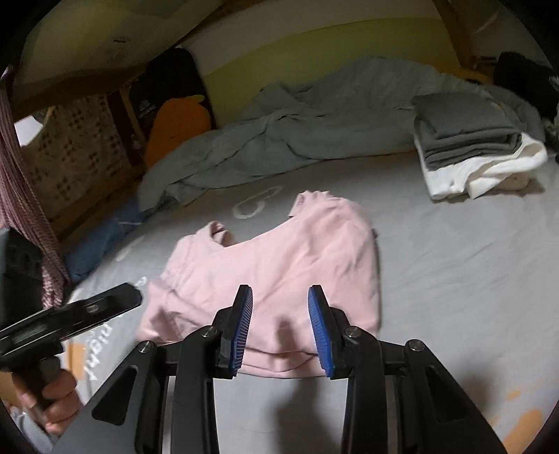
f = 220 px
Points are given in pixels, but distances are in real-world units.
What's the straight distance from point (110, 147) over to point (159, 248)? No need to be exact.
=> ~102 centimeters
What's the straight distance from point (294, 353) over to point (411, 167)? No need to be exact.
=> ~37 centimeters
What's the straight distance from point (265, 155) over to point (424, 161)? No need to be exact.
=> ~44 centimeters
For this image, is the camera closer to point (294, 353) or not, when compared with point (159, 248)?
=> yes
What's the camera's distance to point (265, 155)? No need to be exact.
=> ~58 centimeters
